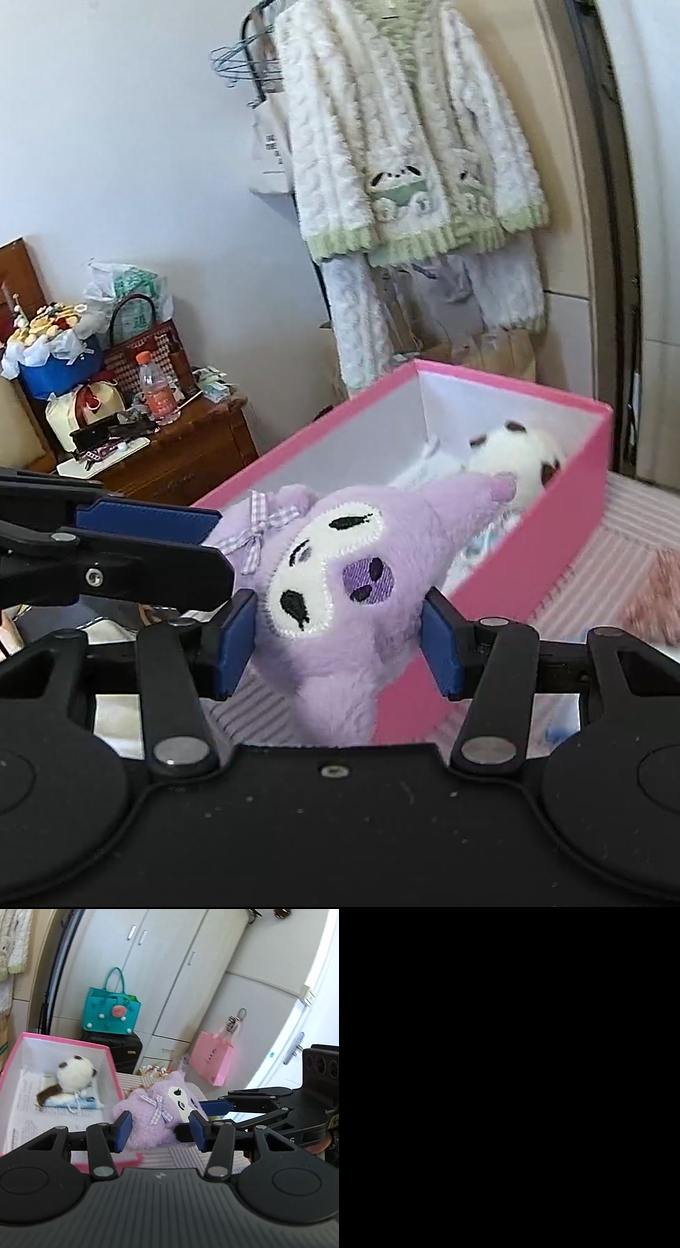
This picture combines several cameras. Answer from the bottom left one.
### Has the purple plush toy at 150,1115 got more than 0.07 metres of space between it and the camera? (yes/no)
yes

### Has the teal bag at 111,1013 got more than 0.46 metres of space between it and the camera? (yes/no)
yes

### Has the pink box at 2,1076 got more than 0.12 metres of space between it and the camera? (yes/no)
yes

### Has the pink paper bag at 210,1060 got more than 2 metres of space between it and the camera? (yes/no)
no

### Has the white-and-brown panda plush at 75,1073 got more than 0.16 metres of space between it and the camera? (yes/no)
yes

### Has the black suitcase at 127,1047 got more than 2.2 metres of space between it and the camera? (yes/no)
no

